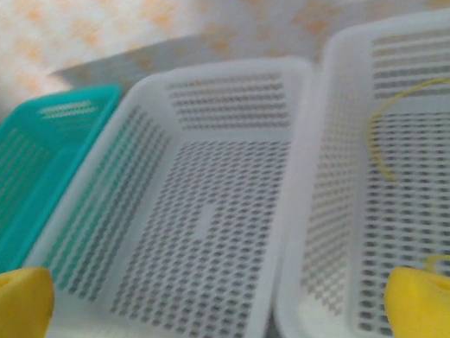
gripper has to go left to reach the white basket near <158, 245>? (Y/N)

Y

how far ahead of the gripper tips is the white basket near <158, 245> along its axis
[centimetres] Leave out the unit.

26.2

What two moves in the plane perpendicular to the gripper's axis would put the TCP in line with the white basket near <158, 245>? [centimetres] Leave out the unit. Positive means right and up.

-7.5, -21.1

